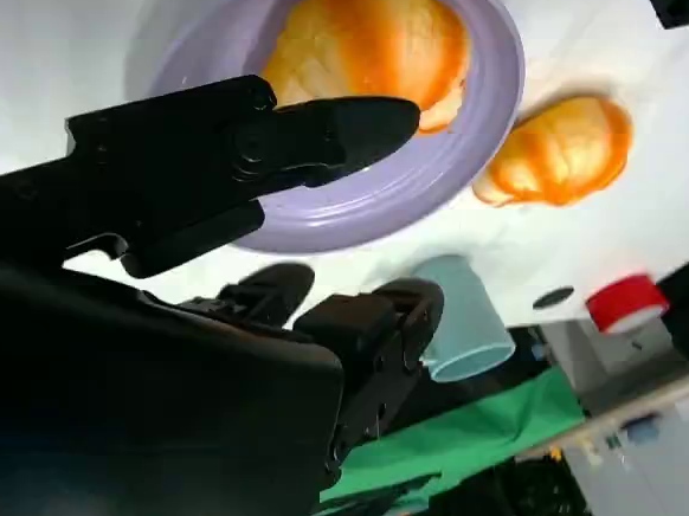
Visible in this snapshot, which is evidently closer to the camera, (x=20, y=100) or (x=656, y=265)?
(x=20, y=100)

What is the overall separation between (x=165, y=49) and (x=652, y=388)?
2077mm

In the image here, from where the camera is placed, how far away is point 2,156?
22.1 centimetres

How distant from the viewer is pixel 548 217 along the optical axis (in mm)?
416

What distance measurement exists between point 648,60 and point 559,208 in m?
0.151

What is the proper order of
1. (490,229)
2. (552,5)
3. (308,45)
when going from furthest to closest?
(490,229)
(552,5)
(308,45)

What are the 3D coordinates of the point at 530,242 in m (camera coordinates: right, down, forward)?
(0.182, -0.016, 0.449)

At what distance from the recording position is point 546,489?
3.558m

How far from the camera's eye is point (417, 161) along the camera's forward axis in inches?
11.63

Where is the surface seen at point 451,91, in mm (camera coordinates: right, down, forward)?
(48, -74, 205)

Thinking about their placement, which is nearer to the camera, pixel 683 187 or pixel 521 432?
pixel 683 187

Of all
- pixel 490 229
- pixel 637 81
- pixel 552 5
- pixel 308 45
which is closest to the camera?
pixel 308 45

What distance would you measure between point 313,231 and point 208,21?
0.159 m

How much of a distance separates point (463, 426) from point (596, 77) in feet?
2.558

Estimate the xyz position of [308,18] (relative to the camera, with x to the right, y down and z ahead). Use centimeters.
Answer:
(-1.4, -9.2, 17.5)

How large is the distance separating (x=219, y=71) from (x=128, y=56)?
3.7 centimetres

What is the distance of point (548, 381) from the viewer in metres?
1.027

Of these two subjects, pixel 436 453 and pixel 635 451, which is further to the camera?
pixel 635 451

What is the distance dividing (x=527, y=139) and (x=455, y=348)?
6.87 inches

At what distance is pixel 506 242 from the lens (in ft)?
1.426

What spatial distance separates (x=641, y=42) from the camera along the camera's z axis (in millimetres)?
265

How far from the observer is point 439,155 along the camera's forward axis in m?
0.291

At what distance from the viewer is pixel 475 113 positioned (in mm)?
266
